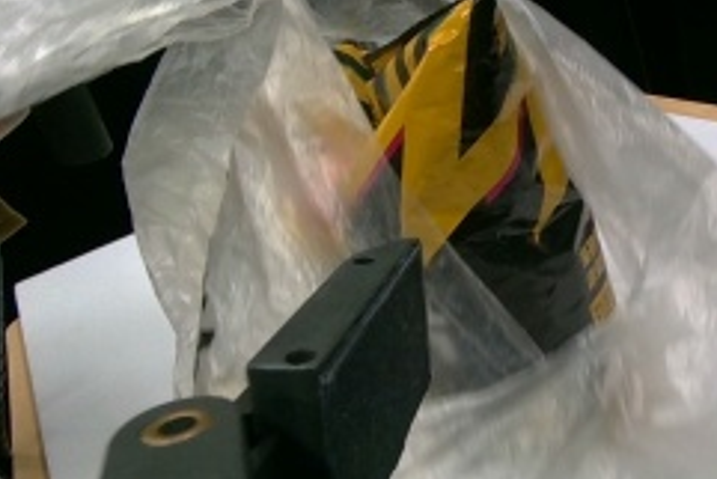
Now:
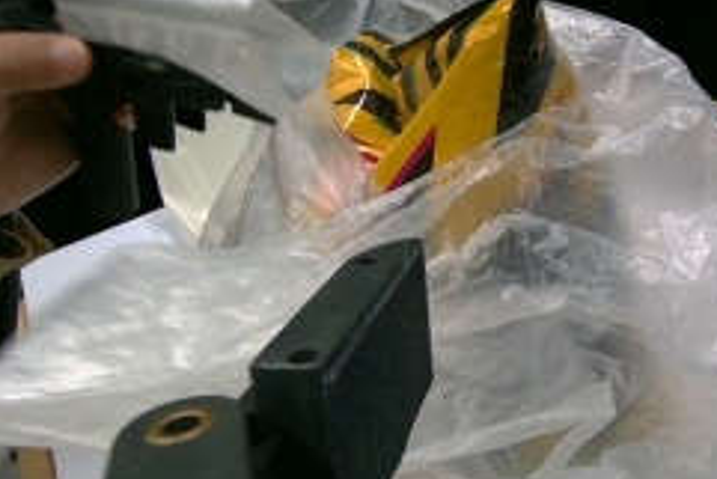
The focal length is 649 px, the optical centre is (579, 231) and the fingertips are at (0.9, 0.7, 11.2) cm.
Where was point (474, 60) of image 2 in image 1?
[438, 63]
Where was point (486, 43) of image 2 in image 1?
[448, 46]
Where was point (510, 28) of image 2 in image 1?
[469, 32]
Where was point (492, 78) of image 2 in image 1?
[455, 80]
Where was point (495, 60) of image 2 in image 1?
[457, 63]
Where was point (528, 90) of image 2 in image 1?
[489, 91]
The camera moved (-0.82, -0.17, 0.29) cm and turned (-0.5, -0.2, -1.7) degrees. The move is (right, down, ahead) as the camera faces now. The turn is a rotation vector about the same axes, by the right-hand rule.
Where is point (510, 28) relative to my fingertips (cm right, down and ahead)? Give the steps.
Match in image 1: (469, 32)
Lens distortion: small
With the camera's turn undone = (469, 32) rotated by (0.5, 0.2, 1.7) degrees = (477, 23)
Parallax in x = 477 - 510 = -33 px
Pixels from centre = 477 - 579 = -102 px
Depth = (focal length * move right - pixels from centre * move ahead) / parallax = (649 * (-0.82) - (-102) * 0.29) / (-33) = (-532.18 - (-29.58)) / (-33) = -502.6 / (-33) = 15.2 cm
Right of the camera = (x - centre x) * depth / focal length = (510 - 579) * 15.2 / 649 = -1.6 cm
Down from the camera = (y - centre y) * depth / focal length = (28 - 231) * 15.2 / 649 = -4.8 cm
Offset = (right, down, depth) - fingertips = (-1.6, -4.8, 15.2) - (0.9, 0.7, 11.2) = (-2.5, -5.5, 4.0) cm
Between the fingers? no
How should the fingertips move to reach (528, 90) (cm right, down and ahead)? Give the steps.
Match in image 1: (489, 91)
Lens distortion: small
With the camera's turn undone = (489, 91) rotated by (0.5, 0.2, 1.7) degrees = (495, 83)
Parallax in x = 495 - 528 = -33 px
Pixels from centre = 495 - 579 = -84 px
Depth = (focal length * move right - pixels from centre * move ahead) / parallax = (649 * (-0.82) - (-84) * 0.29) / (-33) = (-532.18 - (-24.36)) / (-33) = -507.82 / (-33) = 15.4 cm
Right of the camera = (x - centre x) * depth / focal length = (528 - 579) * 15.4 / 649 = -1.2 cm
Down from the camera = (y - centre y) * depth / focal length = (90 - 231) * 15.4 / 649 = -3.3 cm
Offset = (right, down, depth) - fingertips = (-1.2, -3.3, 15.4) - (0.9, 0.7, 11.2) = (-2.1, -4.0, 4.2) cm
Between the fingers? no
